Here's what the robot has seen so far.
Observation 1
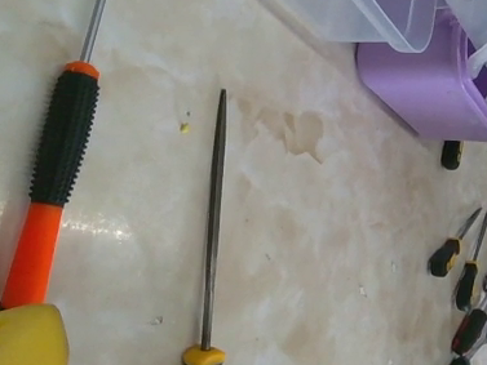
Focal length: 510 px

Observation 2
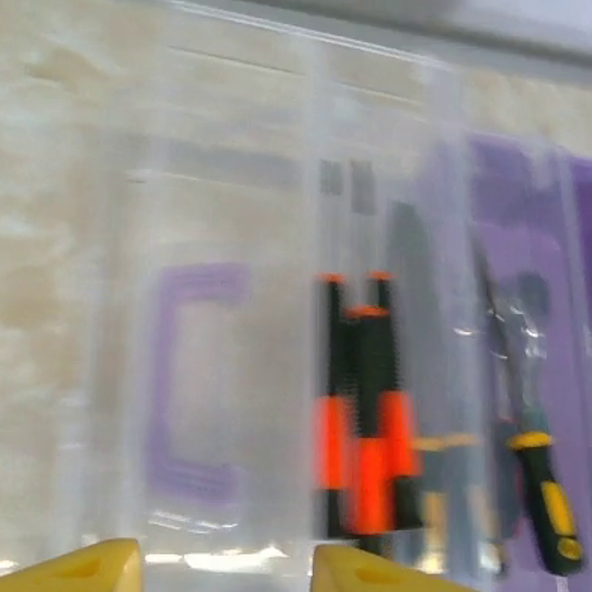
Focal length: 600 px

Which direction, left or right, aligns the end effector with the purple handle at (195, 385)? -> Left.
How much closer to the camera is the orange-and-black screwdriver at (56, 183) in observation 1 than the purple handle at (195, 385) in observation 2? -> 16.6 centimetres.
